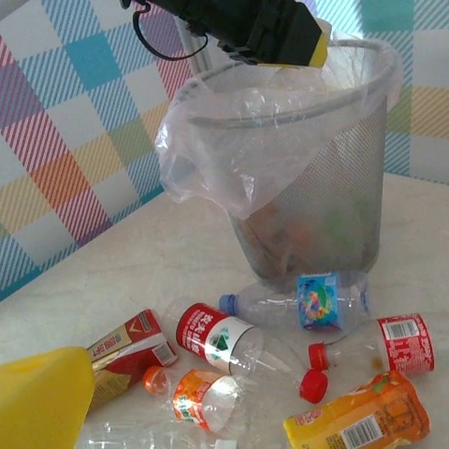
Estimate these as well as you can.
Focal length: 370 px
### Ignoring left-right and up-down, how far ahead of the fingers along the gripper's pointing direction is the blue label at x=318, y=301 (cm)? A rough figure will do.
I'd say 28 cm.

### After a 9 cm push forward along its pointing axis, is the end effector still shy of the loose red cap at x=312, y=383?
Yes

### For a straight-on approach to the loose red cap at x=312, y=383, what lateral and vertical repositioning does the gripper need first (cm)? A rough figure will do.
The move is 4 cm right and 24 cm down.

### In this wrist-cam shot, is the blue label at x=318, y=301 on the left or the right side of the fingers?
For the blue label at x=318, y=301, it's right.

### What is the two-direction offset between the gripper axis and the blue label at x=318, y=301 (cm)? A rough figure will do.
The in-plane displacement from the gripper axis to the blue label at x=318, y=301 amounts to 6 cm right and 20 cm down.

